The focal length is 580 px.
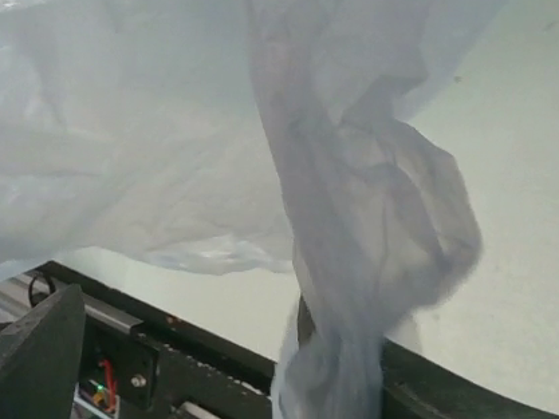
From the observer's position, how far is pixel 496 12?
0.383 m

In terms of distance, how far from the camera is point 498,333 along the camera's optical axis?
40.6 centimetres

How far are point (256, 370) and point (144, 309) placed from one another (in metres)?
0.141

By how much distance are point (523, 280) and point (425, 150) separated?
10.4cm

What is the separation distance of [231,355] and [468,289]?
222 mm

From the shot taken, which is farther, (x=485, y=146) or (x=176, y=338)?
(x=176, y=338)

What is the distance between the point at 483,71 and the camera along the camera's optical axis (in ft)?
1.284

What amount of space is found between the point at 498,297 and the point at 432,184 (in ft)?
0.284

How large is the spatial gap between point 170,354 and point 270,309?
5.06 inches

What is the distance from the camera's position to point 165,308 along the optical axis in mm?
564

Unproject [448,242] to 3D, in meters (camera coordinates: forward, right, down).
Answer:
(0.402, 0.110, 0.023)

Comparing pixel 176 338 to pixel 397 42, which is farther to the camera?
pixel 176 338

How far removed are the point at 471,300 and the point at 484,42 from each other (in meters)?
0.169

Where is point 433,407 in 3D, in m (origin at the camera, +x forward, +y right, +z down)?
(0.079, 0.020, 0.026)

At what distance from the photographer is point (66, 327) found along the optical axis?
0.124 metres

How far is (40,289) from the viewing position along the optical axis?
0.659m

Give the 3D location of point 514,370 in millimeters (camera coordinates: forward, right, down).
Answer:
(403, 154, 107)

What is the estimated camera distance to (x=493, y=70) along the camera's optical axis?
1.274 feet

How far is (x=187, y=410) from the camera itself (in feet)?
1.830

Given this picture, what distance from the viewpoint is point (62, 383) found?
121 millimetres
